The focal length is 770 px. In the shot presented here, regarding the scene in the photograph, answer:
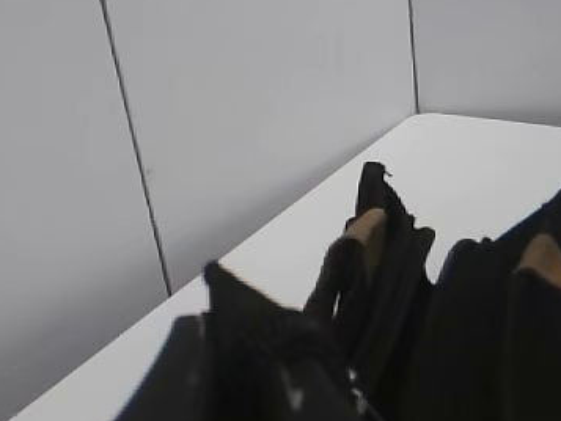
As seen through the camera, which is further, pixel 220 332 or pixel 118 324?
pixel 118 324

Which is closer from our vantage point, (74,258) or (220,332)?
(220,332)

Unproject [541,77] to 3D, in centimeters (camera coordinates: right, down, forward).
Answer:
(24.8, -12.7, 75.5)

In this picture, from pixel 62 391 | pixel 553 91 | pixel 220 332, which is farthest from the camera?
pixel 553 91

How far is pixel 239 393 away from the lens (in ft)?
0.325

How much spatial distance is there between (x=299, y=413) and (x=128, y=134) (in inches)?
20.18

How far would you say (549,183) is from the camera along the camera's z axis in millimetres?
652

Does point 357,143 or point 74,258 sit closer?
point 74,258

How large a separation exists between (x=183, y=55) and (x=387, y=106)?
0.282 m

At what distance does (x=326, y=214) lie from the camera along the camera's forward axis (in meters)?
0.676

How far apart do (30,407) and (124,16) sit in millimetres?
283

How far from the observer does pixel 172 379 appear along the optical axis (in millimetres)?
96

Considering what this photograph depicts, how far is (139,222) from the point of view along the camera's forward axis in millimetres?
610

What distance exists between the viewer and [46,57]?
517 mm

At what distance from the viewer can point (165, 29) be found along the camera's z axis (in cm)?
58.3

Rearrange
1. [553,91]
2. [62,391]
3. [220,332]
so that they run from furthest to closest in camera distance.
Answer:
[553,91] > [62,391] > [220,332]

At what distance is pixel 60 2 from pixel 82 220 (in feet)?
0.528

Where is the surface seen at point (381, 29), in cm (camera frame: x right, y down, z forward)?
(10.0, -18.2, 77.3)

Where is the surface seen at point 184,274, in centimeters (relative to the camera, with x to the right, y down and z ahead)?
(-8.2, 5.4, 65.6)

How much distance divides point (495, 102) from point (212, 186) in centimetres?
31.9

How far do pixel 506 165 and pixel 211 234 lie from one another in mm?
263

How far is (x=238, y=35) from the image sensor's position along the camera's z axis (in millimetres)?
639

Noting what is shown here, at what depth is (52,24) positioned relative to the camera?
0.515 m
